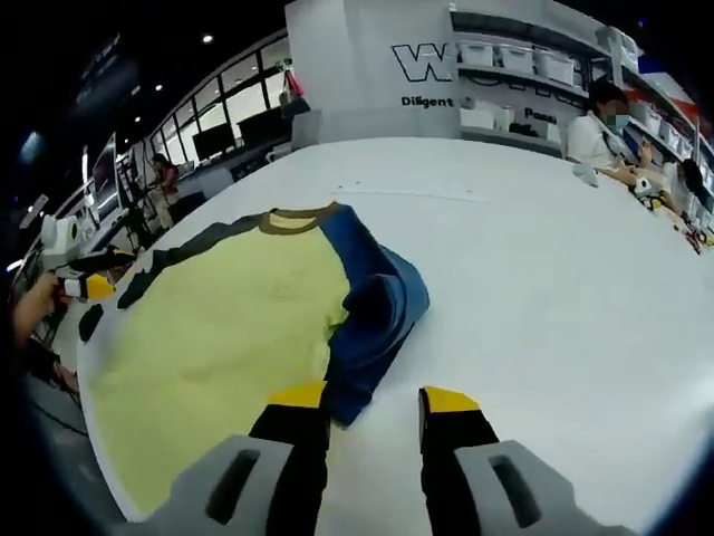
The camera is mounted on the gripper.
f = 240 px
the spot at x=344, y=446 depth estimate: 11 cm
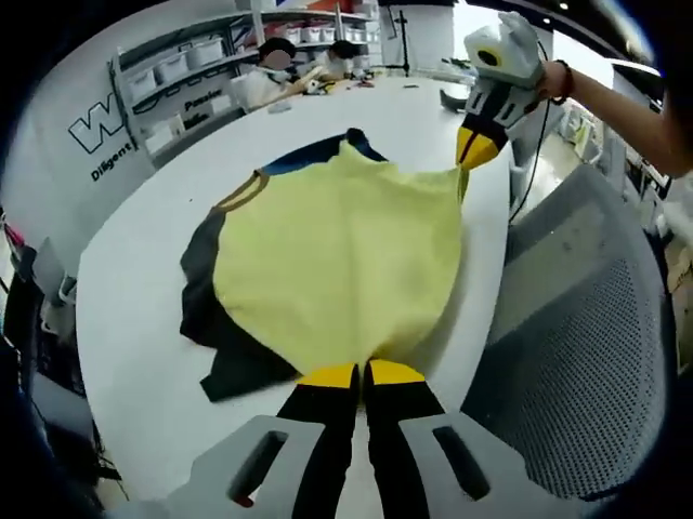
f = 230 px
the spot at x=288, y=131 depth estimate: 60 cm
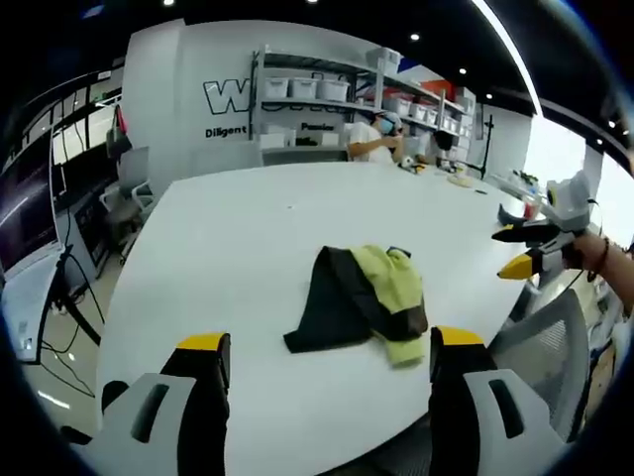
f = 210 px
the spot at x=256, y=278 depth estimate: 36 cm
